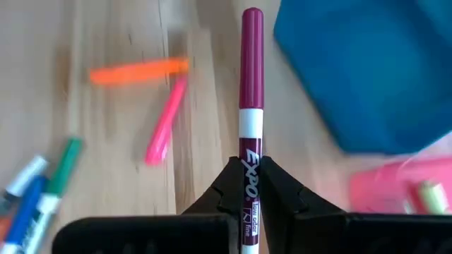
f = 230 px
Width-wise, the orange marker at (138, 70) comes in at 2 centimeters.
Physically, the orange marker at (138, 70) is about 9 centimeters in length.
The pink marker at (164, 127) has a depth from the camera of 20 centimeters.
Relative to the camera, the orange marker at (138, 70) sits at a depth of 21 centimeters.
The purple-capped marker at (252, 78) sits 10 centimeters from the camera.
